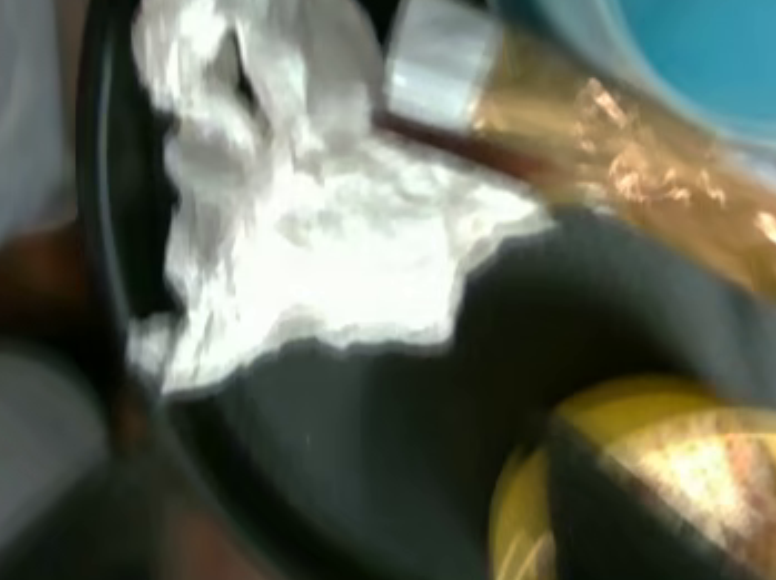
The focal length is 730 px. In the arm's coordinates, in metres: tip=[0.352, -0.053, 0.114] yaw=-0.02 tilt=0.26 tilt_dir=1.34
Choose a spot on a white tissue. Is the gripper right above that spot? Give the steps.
White tissue: pixel (339, 225)
Going straight down, the gripper lands at: (339, 247)
Gap right in the picture ≈ 0.000 m
Gap up in the picture ≈ 0.006 m
Picture right, in the arm's axes = (cos(yaw), sin(yaw)) = (cos(-0.02), sin(-0.02)) = (1.000, -0.020)
Picture up, in the arm's axes = (-sin(yaw), cos(yaw)) = (0.020, 1.000)
Move = gap right × picture right + gap up × picture up = 0.000 × (1.000, -0.020) + 0.006 × (0.020, 1.000) = (0.000, 0.006) m
Goal = tip + move = (0.352, -0.053) + (0.000, 0.006) = (0.352, -0.047) m
Length of the move = √(0.000² + 0.006²) = 0.006 m
Lined up (within 0.02 m)? 0.006 < 0.02, so yes
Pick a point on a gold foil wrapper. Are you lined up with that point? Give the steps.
Gold foil wrapper: pixel (630, 161)
Going straight down, the gripper lands at: (339, 247)
Gap right in the picture ≈ 0.067 m
Gap up in the picture ≈ 0.026 m
Picture right, in the arm's axes = (cos(yaw), sin(yaw)) = (cos(-0.02), sin(-0.02)) = (1.000, -0.020)
Picture up, in the arm's axes = (-sin(yaw), cos(yaw)) = (0.020, 1.000)
Move = gap right × picture right + gap up × picture up = 0.067 × (1.000, -0.020) + 0.026 × (0.020, 1.000) = (0.068, 0.025) m
Goal = tip + move = (0.352, -0.053) + (0.068, 0.025) = (0.420, -0.028) m
Length of the move = √(0.068² + 0.025²) = 0.072 m
Lined up (within 0.02 m)? 0.072 ≥ 0.02, so no
